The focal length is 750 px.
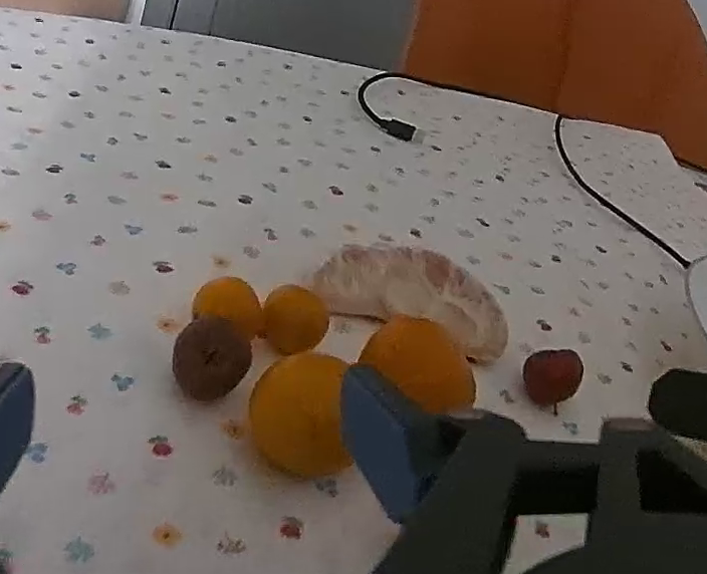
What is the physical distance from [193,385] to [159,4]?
160.1 centimetres

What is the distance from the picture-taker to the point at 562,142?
23.32 inches

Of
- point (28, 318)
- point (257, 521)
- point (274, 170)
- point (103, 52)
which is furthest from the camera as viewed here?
point (103, 52)

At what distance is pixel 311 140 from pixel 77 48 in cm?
16.5

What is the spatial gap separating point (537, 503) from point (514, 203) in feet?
1.246

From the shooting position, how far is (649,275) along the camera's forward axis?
1.461 feet

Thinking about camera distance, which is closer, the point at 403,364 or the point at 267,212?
the point at 403,364

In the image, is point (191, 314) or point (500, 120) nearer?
point (191, 314)

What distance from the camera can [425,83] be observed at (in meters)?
0.586

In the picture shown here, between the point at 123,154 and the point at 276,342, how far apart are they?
141 mm

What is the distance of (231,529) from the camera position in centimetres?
20.5

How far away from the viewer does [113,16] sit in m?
1.561

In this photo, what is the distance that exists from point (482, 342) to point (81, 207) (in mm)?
179

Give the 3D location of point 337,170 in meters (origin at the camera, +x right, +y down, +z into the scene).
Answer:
(-0.008, -0.064, 0.409)

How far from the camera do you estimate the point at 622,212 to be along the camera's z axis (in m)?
0.519

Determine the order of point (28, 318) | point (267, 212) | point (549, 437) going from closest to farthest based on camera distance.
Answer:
1. point (28, 318)
2. point (549, 437)
3. point (267, 212)

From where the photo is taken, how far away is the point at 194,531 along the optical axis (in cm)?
20.0

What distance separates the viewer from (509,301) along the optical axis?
361 mm

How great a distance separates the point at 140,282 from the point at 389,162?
0.208m

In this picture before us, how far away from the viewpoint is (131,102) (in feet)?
1.308

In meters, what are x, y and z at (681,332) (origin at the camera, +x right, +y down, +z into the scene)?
(0.189, 0.030, 0.399)

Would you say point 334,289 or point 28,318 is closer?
point 28,318

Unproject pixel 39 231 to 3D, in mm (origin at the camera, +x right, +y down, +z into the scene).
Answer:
(-124, -21, 278)
